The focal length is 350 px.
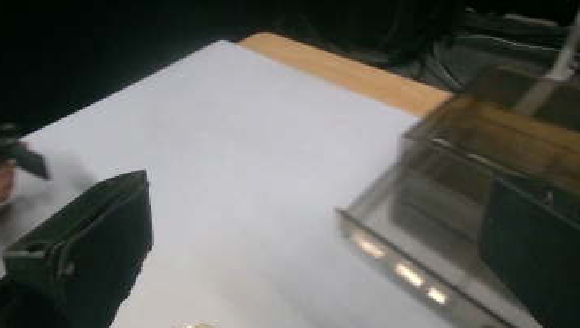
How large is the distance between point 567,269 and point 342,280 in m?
0.229

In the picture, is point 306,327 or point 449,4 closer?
point 306,327

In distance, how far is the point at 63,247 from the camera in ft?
0.175

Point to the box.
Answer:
(483, 207)

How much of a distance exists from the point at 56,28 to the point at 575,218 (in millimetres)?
918

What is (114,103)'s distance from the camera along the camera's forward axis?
0.526m

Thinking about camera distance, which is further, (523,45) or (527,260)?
(523,45)

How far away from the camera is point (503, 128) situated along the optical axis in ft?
1.057

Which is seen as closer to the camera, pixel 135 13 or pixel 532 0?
pixel 135 13

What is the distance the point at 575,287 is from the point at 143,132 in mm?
474

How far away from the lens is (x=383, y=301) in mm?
271

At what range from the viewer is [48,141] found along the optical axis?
471 millimetres

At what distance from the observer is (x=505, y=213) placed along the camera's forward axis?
85 mm

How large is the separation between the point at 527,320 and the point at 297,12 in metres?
1.471

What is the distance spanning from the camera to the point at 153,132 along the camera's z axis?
0.461 meters

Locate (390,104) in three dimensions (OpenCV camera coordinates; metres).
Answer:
(0.135, -0.080, 0.477)

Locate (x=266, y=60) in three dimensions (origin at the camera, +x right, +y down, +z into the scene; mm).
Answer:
(-38, -171, 573)

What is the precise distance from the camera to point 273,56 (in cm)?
61.4
